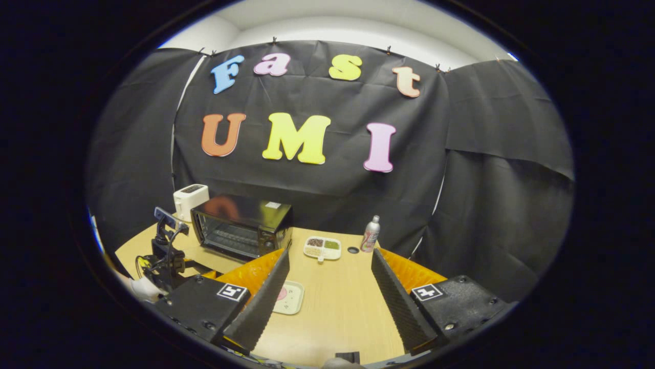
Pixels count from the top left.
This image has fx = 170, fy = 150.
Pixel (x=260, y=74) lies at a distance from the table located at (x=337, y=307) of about 132.8 centimeters.
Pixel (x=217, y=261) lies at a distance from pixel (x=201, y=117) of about 100.5 centimeters.
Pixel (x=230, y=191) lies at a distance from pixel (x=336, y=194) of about 62.0 centimeters.
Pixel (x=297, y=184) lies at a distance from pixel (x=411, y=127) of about 73.4 centimeters.
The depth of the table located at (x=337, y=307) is 34.6 centimeters.
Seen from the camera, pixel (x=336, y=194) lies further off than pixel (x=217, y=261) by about 41.9 centimeters.
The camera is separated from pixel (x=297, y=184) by 85.8 centimeters.
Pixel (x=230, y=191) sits 83.3 centimeters from the camera.
